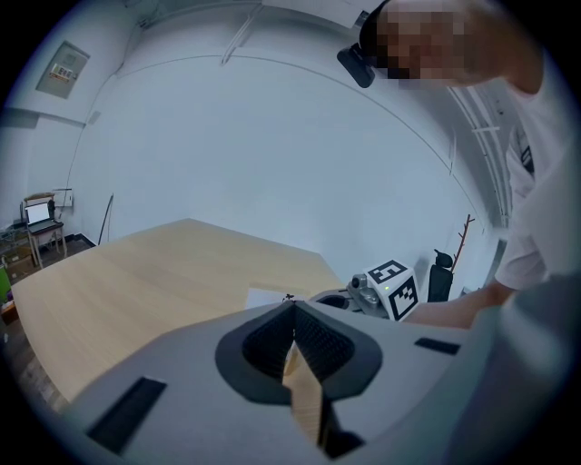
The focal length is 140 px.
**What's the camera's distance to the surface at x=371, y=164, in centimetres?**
About 88.6 centimetres.

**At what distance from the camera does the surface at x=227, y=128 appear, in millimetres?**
About 734 millimetres.

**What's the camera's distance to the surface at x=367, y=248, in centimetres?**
About 104.5 centimetres.

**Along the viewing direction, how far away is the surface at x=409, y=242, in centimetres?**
About 109.4 centimetres.

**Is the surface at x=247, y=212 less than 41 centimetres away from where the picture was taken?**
No.

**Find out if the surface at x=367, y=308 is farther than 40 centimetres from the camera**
No.

